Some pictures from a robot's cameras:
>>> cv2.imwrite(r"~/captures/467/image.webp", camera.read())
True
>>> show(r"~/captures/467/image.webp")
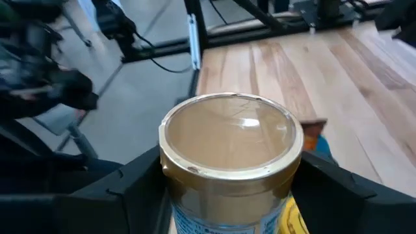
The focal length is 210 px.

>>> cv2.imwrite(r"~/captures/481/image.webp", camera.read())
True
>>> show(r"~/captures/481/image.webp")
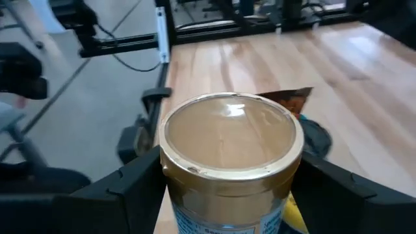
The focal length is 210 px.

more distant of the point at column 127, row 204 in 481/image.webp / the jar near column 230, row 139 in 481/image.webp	jar near column 230, row 139 in 481/image.webp
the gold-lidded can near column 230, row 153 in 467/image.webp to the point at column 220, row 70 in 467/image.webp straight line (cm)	48.5
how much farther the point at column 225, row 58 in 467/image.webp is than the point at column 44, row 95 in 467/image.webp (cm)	23.9
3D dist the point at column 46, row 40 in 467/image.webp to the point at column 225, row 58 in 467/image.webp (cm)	40.2
